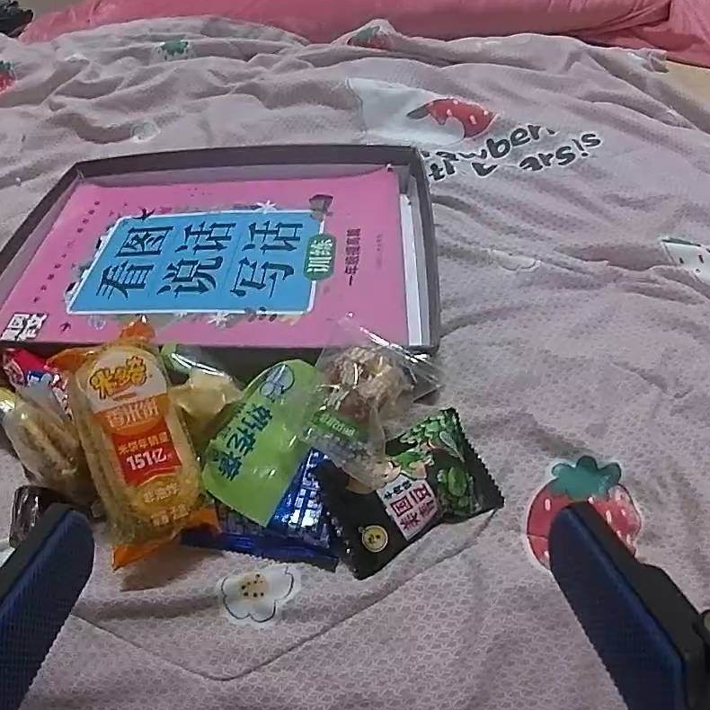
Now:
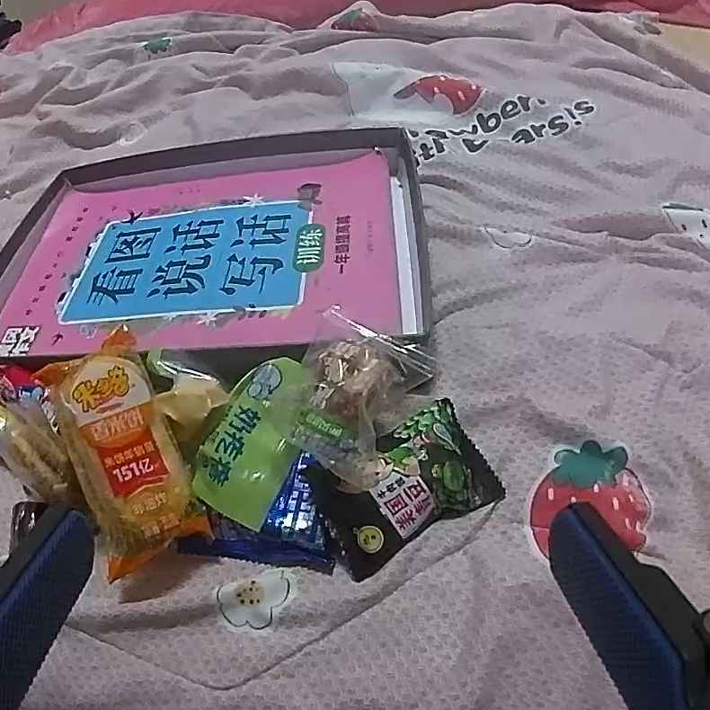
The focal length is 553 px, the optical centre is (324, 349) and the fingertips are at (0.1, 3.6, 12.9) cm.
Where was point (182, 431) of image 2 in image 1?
[195, 425]
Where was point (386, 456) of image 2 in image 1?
[394, 459]
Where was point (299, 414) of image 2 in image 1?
[313, 414]
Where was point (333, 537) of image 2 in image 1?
[339, 535]
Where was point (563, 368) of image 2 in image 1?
[562, 387]
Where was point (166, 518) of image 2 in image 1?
[176, 508]
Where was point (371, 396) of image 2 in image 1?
[383, 401]
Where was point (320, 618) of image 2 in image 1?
[322, 613]
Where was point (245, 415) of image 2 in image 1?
[257, 413]
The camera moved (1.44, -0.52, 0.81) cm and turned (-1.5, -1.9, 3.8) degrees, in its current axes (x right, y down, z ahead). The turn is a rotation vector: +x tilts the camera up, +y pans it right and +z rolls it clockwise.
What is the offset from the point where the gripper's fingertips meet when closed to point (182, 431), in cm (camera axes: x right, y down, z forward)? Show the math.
In image 1: (195, 425)
Lens distortion: small
With the camera's turn undone = (195, 425) rotated by (1.5, 1.9, -3.8) degrees = (219, 418)
Shift in x = 219 - 182 = 37 px
Pixels from centre = 219 - 324 = -105 px
Depth = (focal length * move right - pixels from centre * move ahead) / shift = (553 * 1.44 - (-105) * 0.81) / 37 = (796.32 - (-85.05)) / 37 = 881.37 / 37 = 23.8 cm
Right of the camera ~ -6.3 cm
Down from the camera ~ 3.7 cm
From the fingertips = (right, down, depth) - fingertips = (-6.3, 3.7, 23.8) - (0.1, 3.6, 12.9) = (-6.4, 0.1, 10.9) cm
Is that point where the fingertips would close? no
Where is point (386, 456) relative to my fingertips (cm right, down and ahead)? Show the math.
In image 1: (394, 459)
Lens distortion: small
With the camera's turn undone = (394, 459) rotated by (1.5, 1.9, -3.8) degrees = (419, 439)
Shift in x = 419 - 386 = 33 px
Pixels from centre = 419 - 324 = 95 px
Depth = (focal length * move right - pixels from centre * move ahead) / shift = (553 * 1.44 - 95 * 0.81) / 33 = (796.32 - 76.95) / 33 = 719.37 / 33 = 21.8 cm
Right of the camera = (x - centre x) * depth / focal length = (386 - 324) * 21.8 / 553 = 2.4 cm
Down from the camera = (y - centre y) * depth / focal length = (456 - 349) * 21.8 / 553 = 4.2 cm
From the fingertips = (right, down, depth) - fingertips = (2.4, 4.2, 21.8) - (0.1, 3.6, 12.9) = (2.3, 0.6, 8.9) cm
Is that point where the fingertips would close? no
